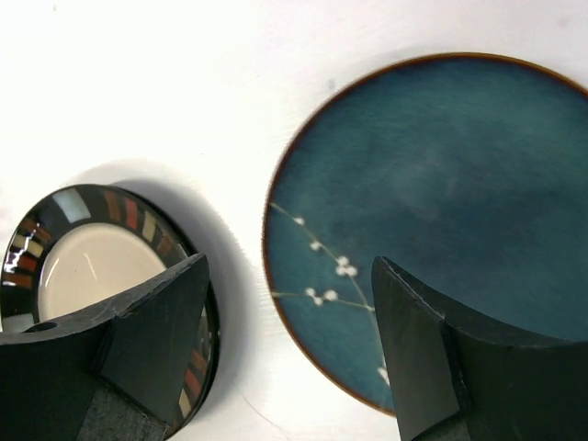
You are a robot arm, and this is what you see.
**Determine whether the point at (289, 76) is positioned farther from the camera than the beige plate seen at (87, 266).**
no

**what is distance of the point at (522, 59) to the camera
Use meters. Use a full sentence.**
From the viewpoint of this photo, the point at (522, 59) is 0.217 meters away.

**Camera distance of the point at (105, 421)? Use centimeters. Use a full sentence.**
The camera sees the point at (105, 421) at a depth of 7.6 centimeters.

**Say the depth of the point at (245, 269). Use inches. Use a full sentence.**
The distance between the lens and the point at (245, 269) is 11.3 inches.

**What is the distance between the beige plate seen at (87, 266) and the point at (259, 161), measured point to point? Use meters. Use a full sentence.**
Measured in 3D, the distance from the beige plate seen at (87, 266) to the point at (259, 161) is 0.181 meters.

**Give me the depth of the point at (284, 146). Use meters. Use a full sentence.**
From the lens, the point at (284, 146) is about 0.270 meters away.

